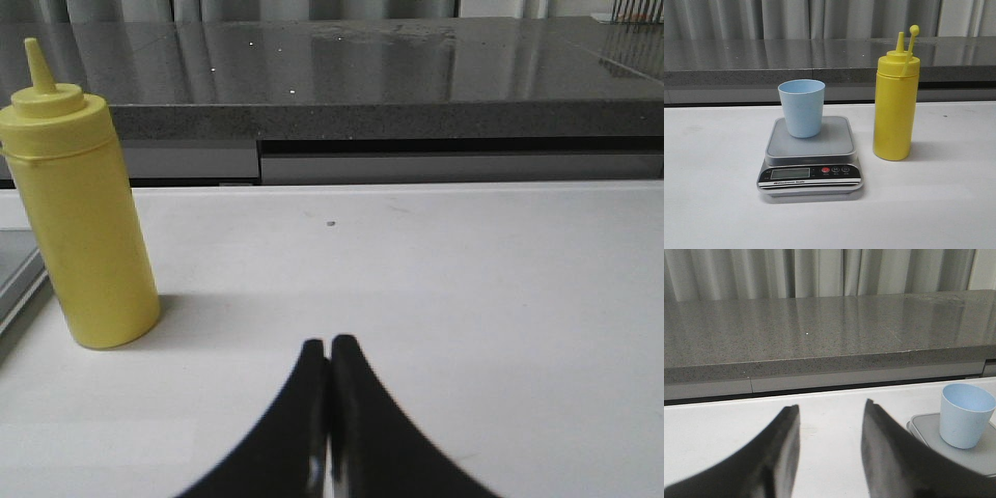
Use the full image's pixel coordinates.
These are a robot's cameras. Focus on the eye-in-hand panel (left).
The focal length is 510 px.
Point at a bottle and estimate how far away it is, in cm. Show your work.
Position in the image: (80, 213)
Endpoints: (26, 38), (121, 345)
Size in the image = sqrt((121 - 26)^2 + (345 - 38)^2) = 321 px
True size: about 19.8 cm
Distance = focal length * true size / size in the image = 510 * 19.8 / 321 = 31.5 cm
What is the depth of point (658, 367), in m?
0.331
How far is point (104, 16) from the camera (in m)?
1.062
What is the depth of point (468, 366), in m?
0.336
